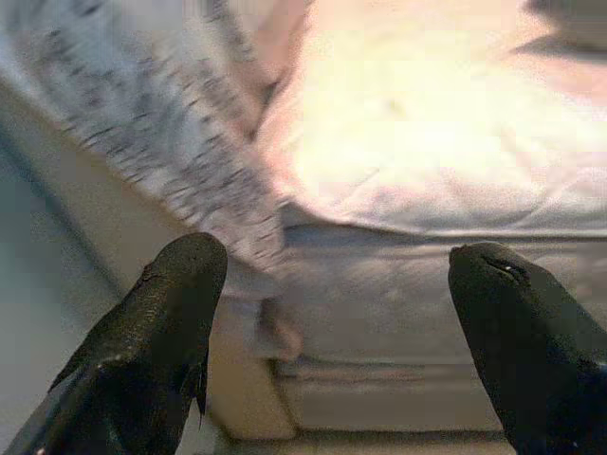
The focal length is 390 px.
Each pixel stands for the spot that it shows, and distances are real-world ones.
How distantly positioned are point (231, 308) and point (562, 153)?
40.6 cm

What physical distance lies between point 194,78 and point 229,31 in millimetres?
147

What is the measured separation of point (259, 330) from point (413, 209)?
0.859ft

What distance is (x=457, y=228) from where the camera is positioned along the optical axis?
0.420 m

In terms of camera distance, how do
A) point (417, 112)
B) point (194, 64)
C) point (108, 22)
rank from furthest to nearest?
point (417, 112) → point (194, 64) → point (108, 22)

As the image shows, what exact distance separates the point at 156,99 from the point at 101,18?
0.055 metres

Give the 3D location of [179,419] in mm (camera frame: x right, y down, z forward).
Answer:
(-24, 36, 73)

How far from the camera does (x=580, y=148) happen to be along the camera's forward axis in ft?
1.375

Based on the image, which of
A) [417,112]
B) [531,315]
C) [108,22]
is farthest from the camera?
[417,112]

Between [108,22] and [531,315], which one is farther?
[108,22]

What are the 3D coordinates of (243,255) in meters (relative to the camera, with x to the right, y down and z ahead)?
(-0.056, 0.022, 0.350)

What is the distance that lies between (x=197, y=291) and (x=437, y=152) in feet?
1.333

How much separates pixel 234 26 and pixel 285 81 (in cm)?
17.4

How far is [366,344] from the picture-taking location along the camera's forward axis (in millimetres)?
549

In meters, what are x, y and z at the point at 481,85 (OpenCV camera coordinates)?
(0.236, -0.195, 0.513)

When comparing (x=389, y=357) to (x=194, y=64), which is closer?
(x=194, y=64)

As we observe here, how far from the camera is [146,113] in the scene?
10.41 inches

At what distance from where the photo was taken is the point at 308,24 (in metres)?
0.806

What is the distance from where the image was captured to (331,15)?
87.2 cm

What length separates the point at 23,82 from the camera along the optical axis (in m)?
0.242

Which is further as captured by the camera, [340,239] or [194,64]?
[340,239]

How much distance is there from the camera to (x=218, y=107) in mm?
375

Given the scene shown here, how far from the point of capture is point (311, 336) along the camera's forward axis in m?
0.544
